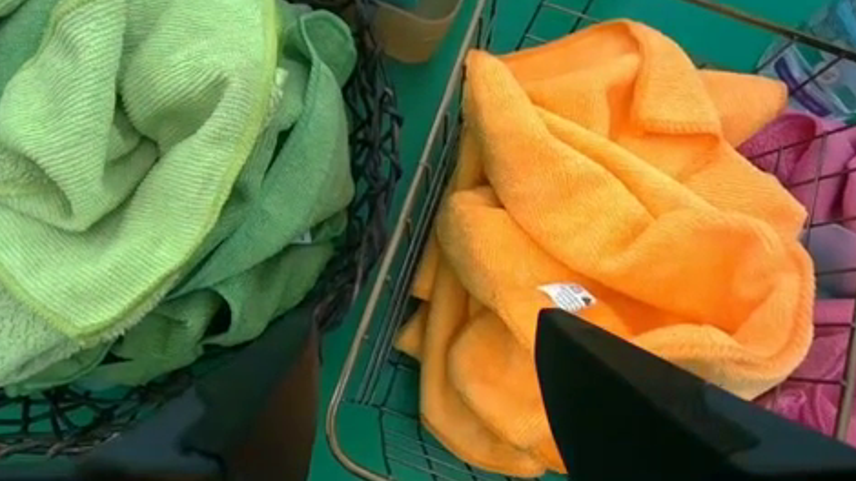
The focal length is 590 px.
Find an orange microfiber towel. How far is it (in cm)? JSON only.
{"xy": [611, 201], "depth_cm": 29.9}
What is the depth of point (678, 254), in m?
0.274
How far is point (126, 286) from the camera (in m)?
0.222
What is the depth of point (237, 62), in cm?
23.2
